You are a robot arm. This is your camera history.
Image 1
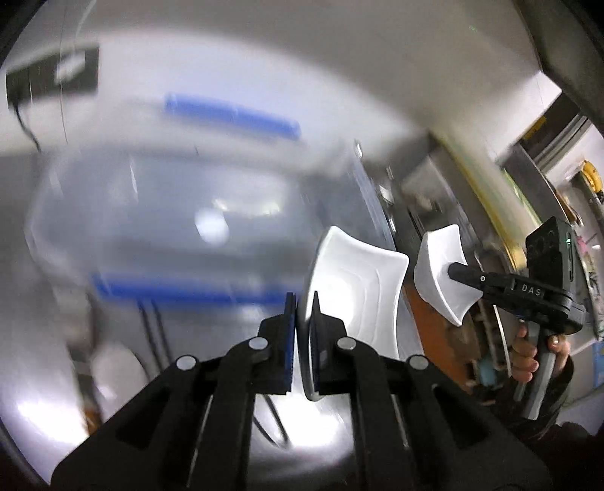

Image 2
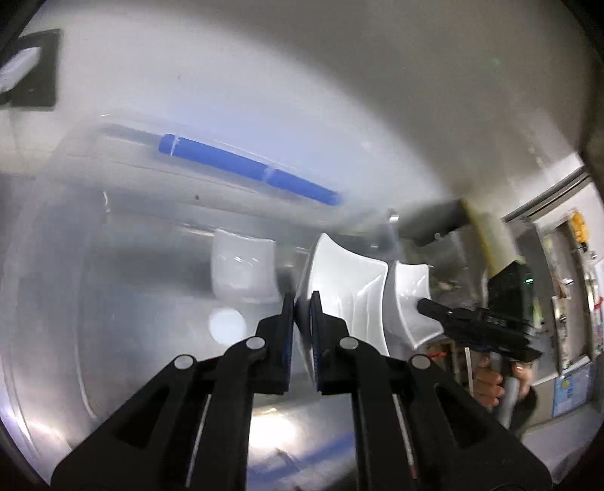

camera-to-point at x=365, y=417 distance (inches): 1.8
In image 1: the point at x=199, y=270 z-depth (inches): 12.0
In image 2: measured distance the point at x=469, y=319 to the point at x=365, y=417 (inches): 9.7
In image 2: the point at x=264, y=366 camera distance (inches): 2.9
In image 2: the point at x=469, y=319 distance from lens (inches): 8.2
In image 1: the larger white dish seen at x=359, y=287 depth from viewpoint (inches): 6.5
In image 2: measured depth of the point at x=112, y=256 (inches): 8.3
